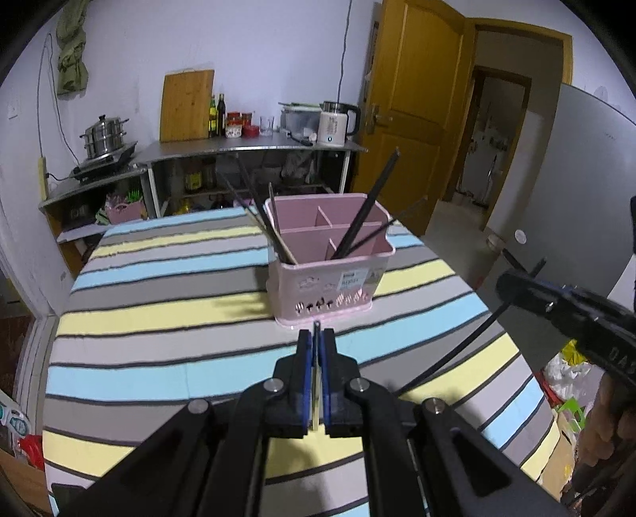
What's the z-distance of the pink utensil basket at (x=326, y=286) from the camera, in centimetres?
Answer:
About 28.7 centimeters.
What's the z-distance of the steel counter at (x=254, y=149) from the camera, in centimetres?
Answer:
About 98.4 centimeters.
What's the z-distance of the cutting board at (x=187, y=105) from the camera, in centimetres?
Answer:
About 100.9 centimeters.
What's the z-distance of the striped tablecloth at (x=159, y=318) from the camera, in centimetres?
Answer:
About 28.7 centimeters.
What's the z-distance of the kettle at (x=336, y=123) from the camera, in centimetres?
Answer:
About 102.8 centimeters.
